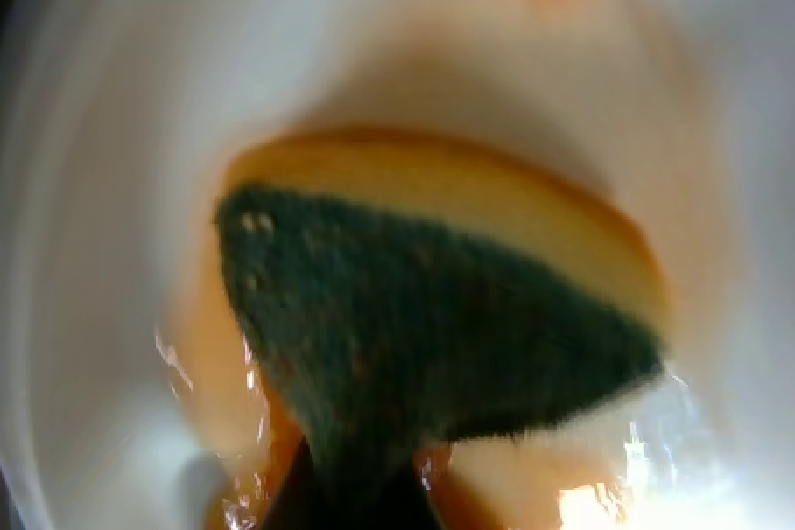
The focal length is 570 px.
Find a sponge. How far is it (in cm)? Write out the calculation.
Location: (447, 296)
Endpoints: (268, 379), (642, 237)
Span in the image = sqrt((642 - 268)^2 + (379 - 237)^2) = 400 px
Real span ≈ 6.5 cm
Distance = focal length * real span / span in the image = 570 * 6.5 / 400 = 9.3 cm
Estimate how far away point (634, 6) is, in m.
0.08
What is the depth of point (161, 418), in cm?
10.7
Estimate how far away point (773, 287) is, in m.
0.09
